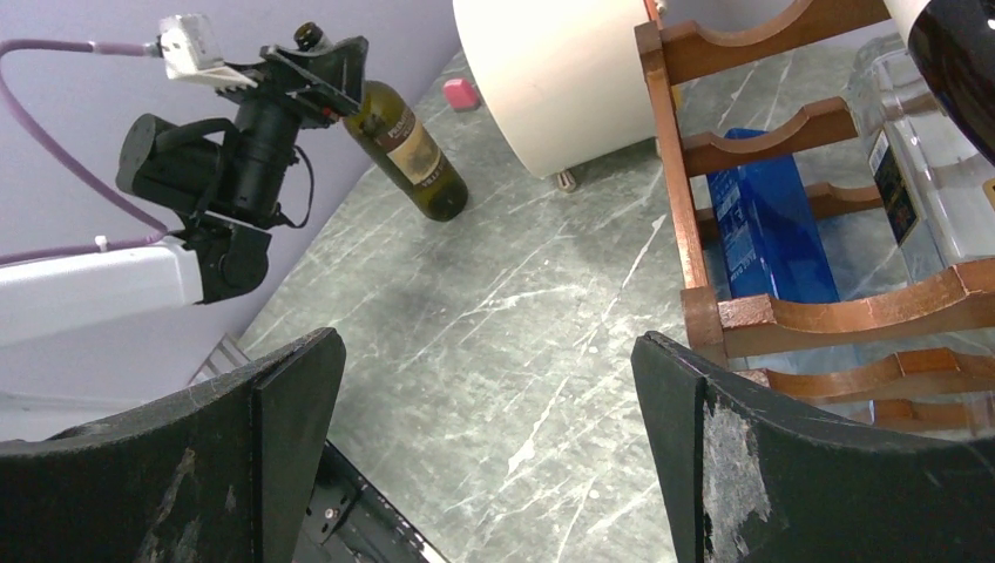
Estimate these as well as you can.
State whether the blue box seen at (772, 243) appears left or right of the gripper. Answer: Right.
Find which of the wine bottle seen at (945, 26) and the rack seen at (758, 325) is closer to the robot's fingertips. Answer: The rack.
